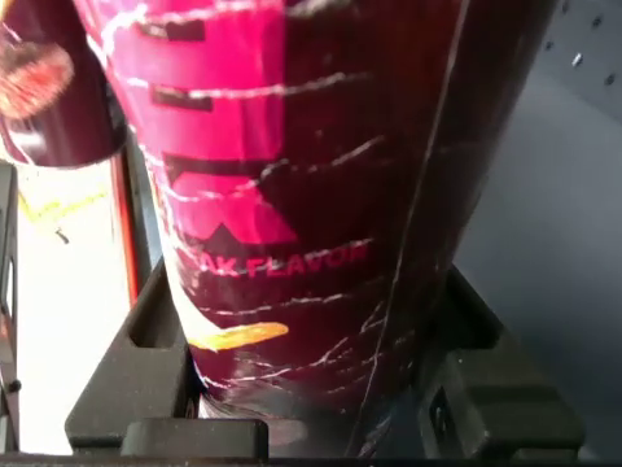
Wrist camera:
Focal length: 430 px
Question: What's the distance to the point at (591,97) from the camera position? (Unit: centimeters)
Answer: about 29.2 centimeters

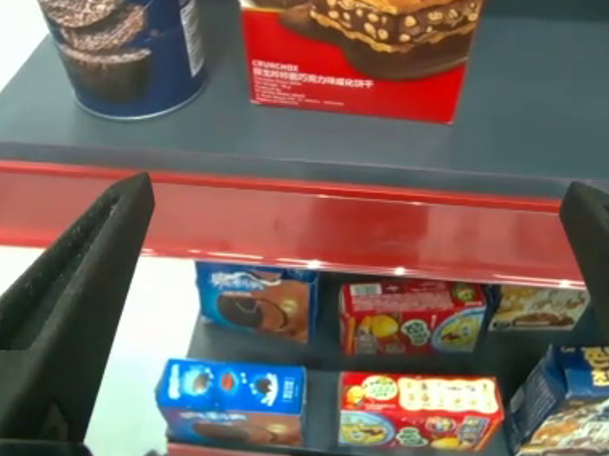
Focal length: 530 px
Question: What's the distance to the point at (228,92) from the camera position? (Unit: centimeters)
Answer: about 25.0 centimeters

